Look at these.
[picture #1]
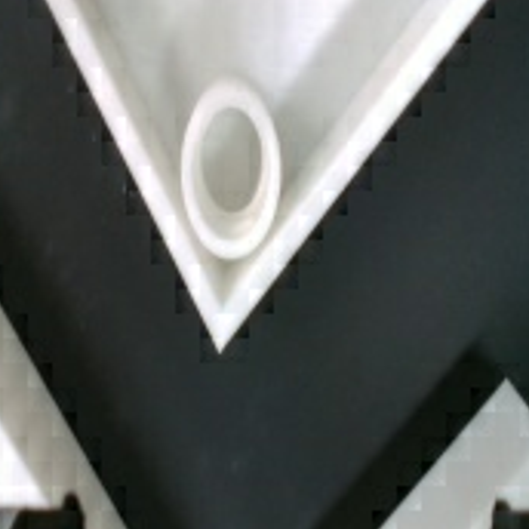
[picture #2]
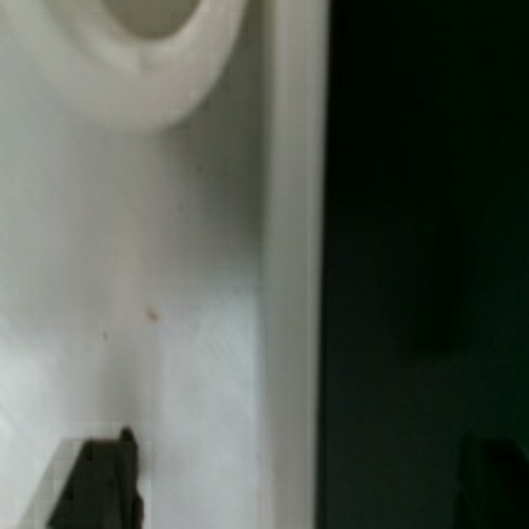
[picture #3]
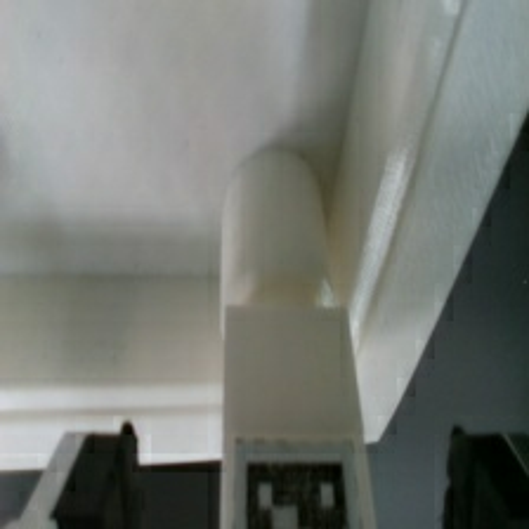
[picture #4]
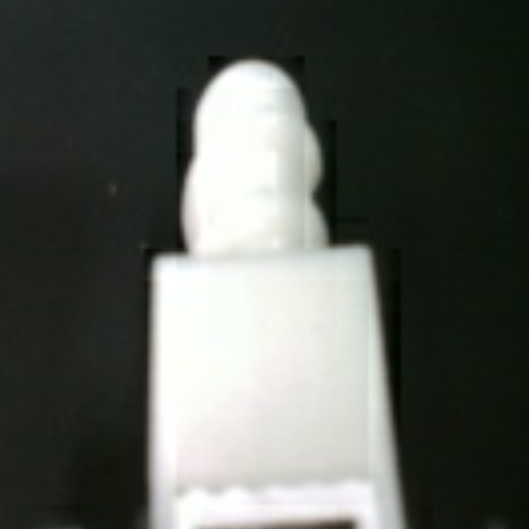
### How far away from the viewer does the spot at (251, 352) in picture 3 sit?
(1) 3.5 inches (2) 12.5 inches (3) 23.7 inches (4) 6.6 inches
1

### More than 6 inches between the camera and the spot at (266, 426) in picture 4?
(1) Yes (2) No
2

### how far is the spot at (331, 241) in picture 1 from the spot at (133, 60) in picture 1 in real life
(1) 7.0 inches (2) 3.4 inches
2

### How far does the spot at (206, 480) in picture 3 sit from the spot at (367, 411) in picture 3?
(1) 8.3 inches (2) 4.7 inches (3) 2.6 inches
2

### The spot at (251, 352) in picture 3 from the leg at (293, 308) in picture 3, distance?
0.5 inches

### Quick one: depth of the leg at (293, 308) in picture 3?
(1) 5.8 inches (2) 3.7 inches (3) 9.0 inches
2

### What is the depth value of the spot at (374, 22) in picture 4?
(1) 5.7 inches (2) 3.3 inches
1

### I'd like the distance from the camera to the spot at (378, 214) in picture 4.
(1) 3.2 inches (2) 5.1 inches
2

